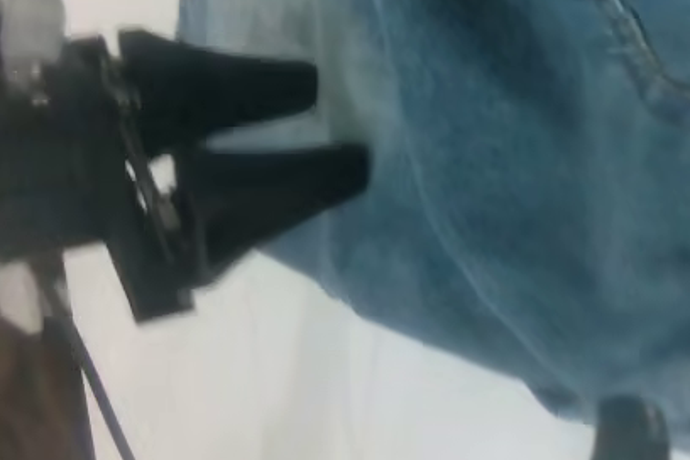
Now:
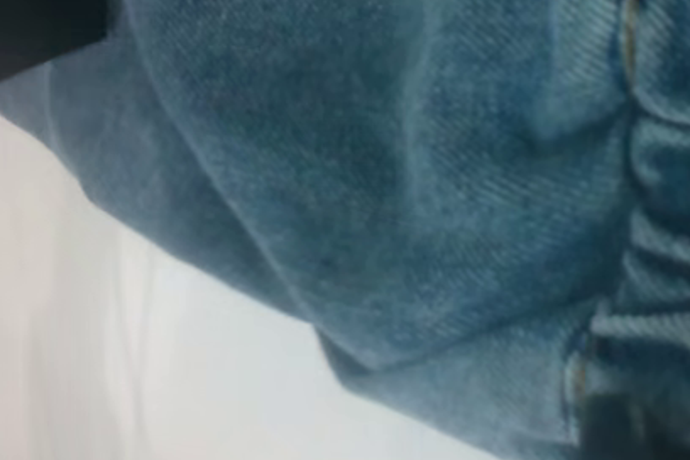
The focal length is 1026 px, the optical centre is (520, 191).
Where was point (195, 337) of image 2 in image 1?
[410, 421]
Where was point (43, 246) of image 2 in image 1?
[279, 366]
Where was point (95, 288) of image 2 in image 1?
[325, 394]
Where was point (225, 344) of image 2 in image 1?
[436, 423]
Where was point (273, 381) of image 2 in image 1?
[475, 447]
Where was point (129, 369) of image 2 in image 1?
[352, 457]
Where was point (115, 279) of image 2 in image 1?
[343, 385]
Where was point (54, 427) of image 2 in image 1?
out of view
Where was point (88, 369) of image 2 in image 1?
out of view
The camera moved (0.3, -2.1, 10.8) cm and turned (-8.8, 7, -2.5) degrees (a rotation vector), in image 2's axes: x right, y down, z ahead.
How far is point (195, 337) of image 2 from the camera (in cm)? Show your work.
In image 1: (410, 421)
Lens distortion: small
Corrected for the turn = (410, 421) rotated by (8.8, -7, 2.5) degrees = (278, 255)
Parallax in x = 278 − 195 = 83 px
Pixels from centre = 278 − 520 = -242 px
Depth = (focal length × move right − pixels from centre × move ahead) / parallax = (1026 × 0.3 − (-242) × 10.8) / 83 = (307.8 − (-2613.6)) / 83 = 2921.4 / 83 = 35.2 cm
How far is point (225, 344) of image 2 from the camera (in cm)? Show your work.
In image 1: (436, 423)
Lens distortion: small
Corrected for the turn = (436, 423) rotated by (8.8, -7, 2.5) degrees = (304, 258)
Parallax in y = 258 − 344 = -86 px
Pixels from centre = 258 − 191 = 67 px
Depth = (focal length × move down − pixels from centre × move ahead) / parallax = (1026 × (-2.1) − 67 × 10.8) / (-86) = (-2154.6 − 723.6) / (-86) = -2878.2 / (-86) = 33.5 cm
